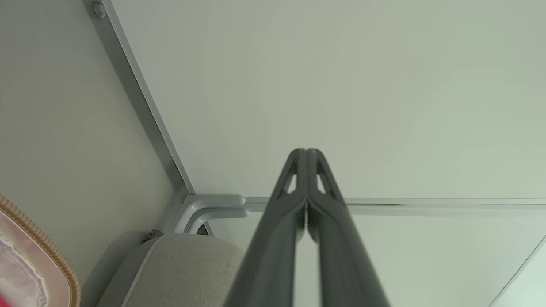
### Which is the more faraway one, the spot at (7, 58) or the spot at (423, 95)?
The spot at (423, 95).

### Which is the more faraway one, the spot at (417, 12) or the spot at (503, 106)?
The spot at (503, 106).

### Which is the more faraway one, the spot at (302, 39) or the spot at (416, 261)?
The spot at (416, 261).

### Let me know the depth of the spot at (427, 266).
Around 98.4 centimetres.

### Measure the spot at (417, 12) to the spot at (7, 58), straight line.
Roughly 69.0 centimetres in a straight line.

### Give an estimate of the distance between the spot at (416, 261) and the spot at (503, 106).
Roughly 64.8 centimetres in a straight line.

